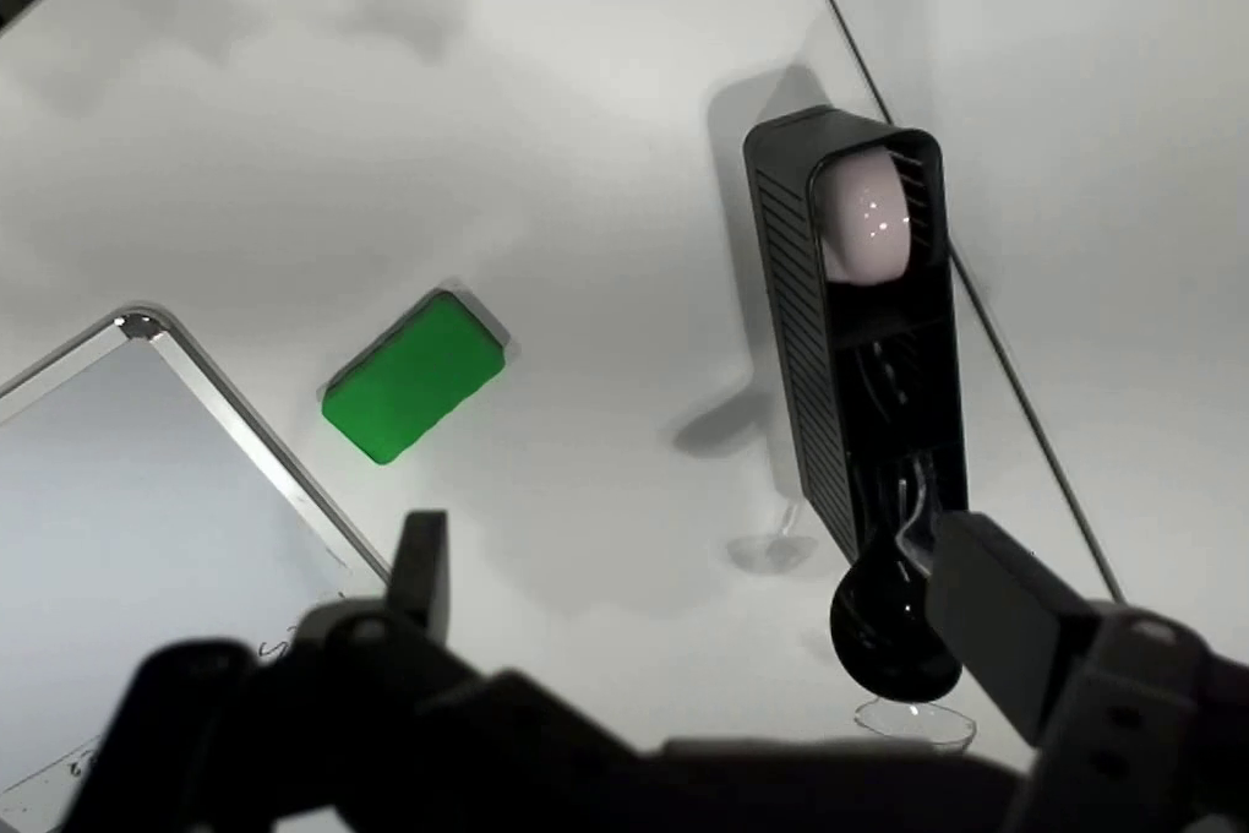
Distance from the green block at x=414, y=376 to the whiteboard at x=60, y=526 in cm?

~24.4 cm

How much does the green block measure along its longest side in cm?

~11.4 cm

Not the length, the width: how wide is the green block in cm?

~6.2 cm

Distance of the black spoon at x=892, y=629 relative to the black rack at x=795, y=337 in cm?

~17.2 cm

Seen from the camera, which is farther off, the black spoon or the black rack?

The black rack

